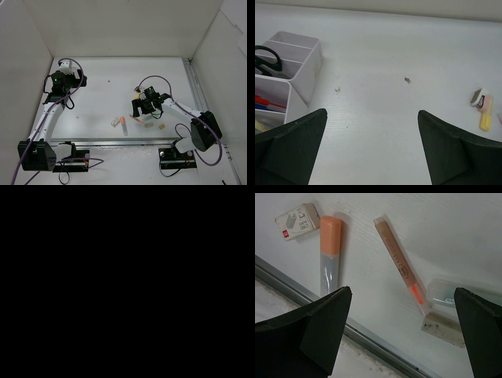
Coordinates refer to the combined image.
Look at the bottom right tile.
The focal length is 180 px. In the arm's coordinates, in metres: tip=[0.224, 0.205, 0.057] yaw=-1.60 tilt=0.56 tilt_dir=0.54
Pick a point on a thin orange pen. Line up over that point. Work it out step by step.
Thin orange pen: pixel (401, 266)
Spot straight below the gripper: (418, 265)
Offset right in the picture ~ -0.018 m
Offset up in the picture ~ -0.001 m
Picture right, in the arm's axes = (cos(yaw), sin(yaw)) = (cos(-1.60), sin(-1.60)) = (-0.029, -1.000)
Picture up, in the arm's axes = (-sin(yaw), cos(yaw)) = (1.000, -0.029)
Move = offset right * picture right + offset up * picture up = -0.018 * (-0.029, -1.000) + (-0.001) * (1.000, -0.029) = (0.000, 0.018) m
Goal = tip + move = (0.224, 0.205) + (0.000, 0.018) = (0.224, 0.223) m
Length of the move = sqrt(0.000**2 + 0.018**2) = 0.018 m
Lined up already (within 0.02 m)? 0.018 < 0.02, so yes
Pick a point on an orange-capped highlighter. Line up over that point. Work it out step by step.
Orange-capped highlighter: pixel (330, 254)
Spot straight below the gripper: (418, 265)
Offset right in the picture ~ -0.102 m
Offset up in the picture ~ 0.007 m
Picture right, in the arm's axes = (cos(yaw), sin(yaw)) = (cos(-1.60), sin(-1.60)) = (-0.029, -1.000)
Picture up, in the arm's axes = (-sin(yaw), cos(yaw)) = (1.000, -0.029)
Move = offset right * picture right + offset up * picture up = -0.102 * (-0.029, -1.000) + 0.007 * (1.000, -0.029) = (0.010, 0.102) m
Goal = tip + move = (0.224, 0.205) + (0.010, 0.102) = (0.234, 0.307) m
Length of the move = sqrt(0.010**2 + 0.102**2) = 0.102 m
Lined up already (within 0.02 m)? 0.102 >= 0.02, so no
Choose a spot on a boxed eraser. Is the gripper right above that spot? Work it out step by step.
Boxed eraser: pixel (298, 221)
Spot straight below the gripper: (418, 265)
Offset right in the picture ~ -0.139 m
Offset up in the picture ~ 0.045 m
Picture right, in the arm's axes = (cos(yaw), sin(yaw)) = (cos(-1.60), sin(-1.60)) = (-0.029, -1.000)
Picture up, in the arm's axes = (-sin(yaw), cos(yaw)) = (1.000, -0.029)
Move = offset right * picture right + offset up * picture up = -0.139 * (-0.029, -1.000) + 0.045 * (1.000, -0.029) = (0.049, 0.138) m
Goal = tip + move = (0.224, 0.205) + (0.049, 0.138) = (0.273, 0.343) m
Length of the move = sqrt(0.049**2 + 0.138**2) = 0.146 m
Lined up (within 0.02 m)? 0.146 >= 0.02, so no
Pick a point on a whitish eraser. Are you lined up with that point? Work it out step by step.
Whitish eraser: pixel (445, 327)
Spot straight below the gripper: (418, 265)
Offset right in the picture ~ 0.035 m
Offset up in the picture ~ -0.068 m
Picture right, in the arm's axes = (cos(yaw), sin(yaw)) = (cos(-1.60), sin(-1.60)) = (-0.029, -1.000)
Picture up, in the arm's axes = (-sin(yaw), cos(yaw)) = (1.000, -0.029)
Move = offset right * picture right + offset up * picture up = 0.035 * (-0.029, -1.000) + (-0.068) * (1.000, -0.029) = (-0.069, -0.033) m
Goal = tip + move = (0.224, 0.205) + (-0.069, -0.033) = (0.155, 0.172) m
Length of the move = sqrt((-0.069)**2 + (-0.033)**2) = 0.076 m
Lined up (within 0.02 m)? 0.076 >= 0.02, so no
